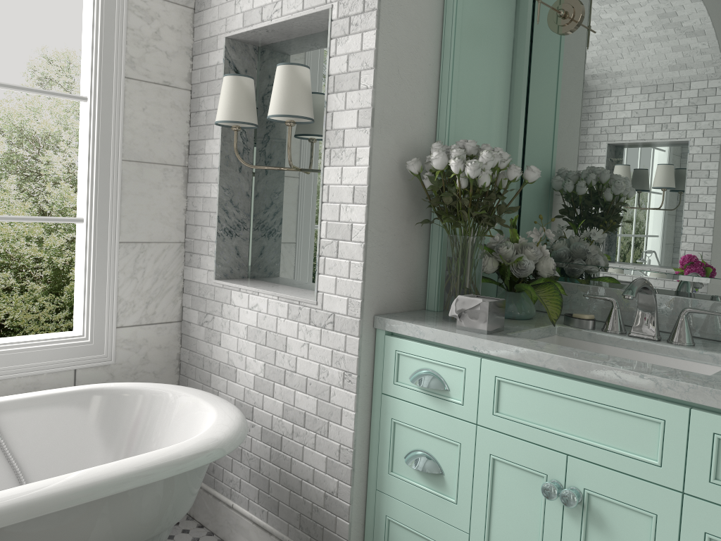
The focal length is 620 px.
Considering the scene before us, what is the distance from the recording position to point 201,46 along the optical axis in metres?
2.93

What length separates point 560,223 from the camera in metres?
2.52

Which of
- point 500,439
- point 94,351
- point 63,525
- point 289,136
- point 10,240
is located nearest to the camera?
point 63,525

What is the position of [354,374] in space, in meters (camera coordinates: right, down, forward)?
(-0.02, 0.46, 2.22)

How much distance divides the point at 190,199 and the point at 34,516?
5.57 feet

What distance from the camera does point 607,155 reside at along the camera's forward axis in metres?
2.38

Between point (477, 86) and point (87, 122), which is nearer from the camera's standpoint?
point (477, 86)

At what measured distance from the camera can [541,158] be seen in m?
2.57

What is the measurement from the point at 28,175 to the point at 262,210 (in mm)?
5517

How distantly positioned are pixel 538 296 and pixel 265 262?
4.14 feet

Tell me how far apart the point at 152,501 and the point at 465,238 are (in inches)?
51.1

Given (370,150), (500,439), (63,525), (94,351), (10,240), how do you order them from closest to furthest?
(63,525) < (500,439) < (370,150) < (94,351) < (10,240)

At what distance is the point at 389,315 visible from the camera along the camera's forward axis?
2.25 metres

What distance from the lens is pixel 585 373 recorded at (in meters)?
1.69

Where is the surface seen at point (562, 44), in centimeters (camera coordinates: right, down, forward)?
(81, -81, 251)

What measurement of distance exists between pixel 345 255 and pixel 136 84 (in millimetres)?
1330

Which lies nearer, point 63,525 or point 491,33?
point 63,525

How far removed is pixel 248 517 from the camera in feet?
8.67

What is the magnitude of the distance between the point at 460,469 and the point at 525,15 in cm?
182

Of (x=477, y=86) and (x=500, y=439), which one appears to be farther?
(x=477, y=86)

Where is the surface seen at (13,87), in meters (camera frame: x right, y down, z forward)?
(-1.37, -0.62, 2.47)

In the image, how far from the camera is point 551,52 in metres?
2.54

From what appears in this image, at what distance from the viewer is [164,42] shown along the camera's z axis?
2874 mm
